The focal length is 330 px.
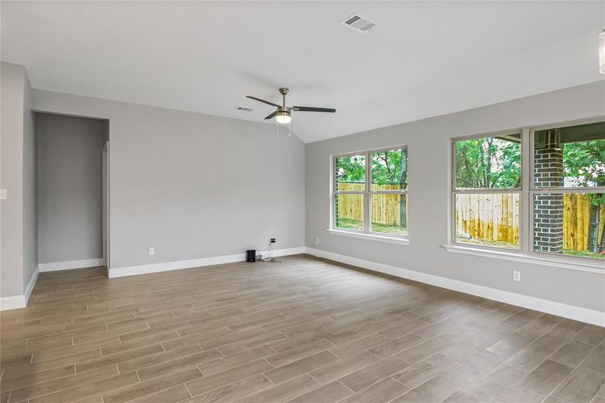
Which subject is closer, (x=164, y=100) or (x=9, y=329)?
(x=9, y=329)

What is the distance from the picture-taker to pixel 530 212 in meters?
3.93

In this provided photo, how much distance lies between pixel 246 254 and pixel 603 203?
5.41 m

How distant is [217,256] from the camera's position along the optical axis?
6.26m

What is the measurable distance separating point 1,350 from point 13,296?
1342 millimetres

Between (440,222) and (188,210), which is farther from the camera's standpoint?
(188,210)

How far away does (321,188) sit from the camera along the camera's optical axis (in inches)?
276

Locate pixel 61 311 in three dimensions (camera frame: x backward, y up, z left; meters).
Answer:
(-3.75, -1.26, 2.78)

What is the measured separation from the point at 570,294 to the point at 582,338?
61 centimetres

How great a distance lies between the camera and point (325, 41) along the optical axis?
317 centimetres

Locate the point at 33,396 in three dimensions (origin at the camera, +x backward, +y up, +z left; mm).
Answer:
(-2121, -1271, 1750)

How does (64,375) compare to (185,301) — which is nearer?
(64,375)

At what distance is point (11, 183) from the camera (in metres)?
3.81

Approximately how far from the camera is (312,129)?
6.70 m

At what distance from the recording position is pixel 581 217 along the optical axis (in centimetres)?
357

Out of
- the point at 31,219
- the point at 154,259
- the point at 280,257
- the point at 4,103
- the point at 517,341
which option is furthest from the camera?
the point at 280,257

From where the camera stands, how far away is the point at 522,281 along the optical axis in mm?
3877

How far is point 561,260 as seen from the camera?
358 cm

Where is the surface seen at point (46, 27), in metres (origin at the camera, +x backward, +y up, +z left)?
(-2.95, 1.57, 2.32)

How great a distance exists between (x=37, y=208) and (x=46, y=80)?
2.42 metres

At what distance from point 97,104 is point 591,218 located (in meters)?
6.70

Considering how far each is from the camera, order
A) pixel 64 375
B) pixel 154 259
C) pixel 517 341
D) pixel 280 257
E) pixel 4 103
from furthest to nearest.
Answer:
pixel 280 257
pixel 154 259
pixel 4 103
pixel 517 341
pixel 64 375

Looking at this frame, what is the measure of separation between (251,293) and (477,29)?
12.7 ft
